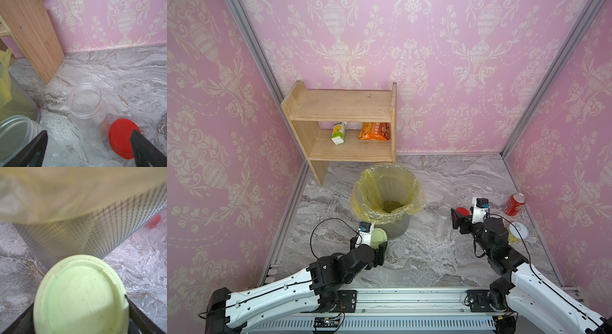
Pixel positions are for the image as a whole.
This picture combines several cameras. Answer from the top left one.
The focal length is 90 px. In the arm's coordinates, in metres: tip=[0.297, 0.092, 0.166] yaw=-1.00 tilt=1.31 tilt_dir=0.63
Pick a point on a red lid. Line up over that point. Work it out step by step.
Red lid: pixel (121, 137)
Going straight down, the gripper lands at: (103, 165)
Offset right in the image ≈ 0.047 m
Offset up in the image ≈ 0.038 m
Image right, in the arm's axes = (cos(yaw), sin(yaw)) = (cos(-1.00), sin(-1.00)) = (0.540, -0.841)
Image up, in the arm's axes = (-sin(yaw), cos(yaw)) = (0.841, 0.540)
Move = offset right × image right + offset up × image up = 0.047 × (0.540, -0.841) + 0.038 × (0.841, 0.540) = (0.057, -0.019) m
Target = tip + move = (0.297, 0.092) + (0.057, -0.019) = (0.354, 0.073) m
Length of the move = √(0.057² + (-0.019)²) = 0.060 m
Lined up before moving (within 0.02 m)? 0.060 ≥ 0.02, so no
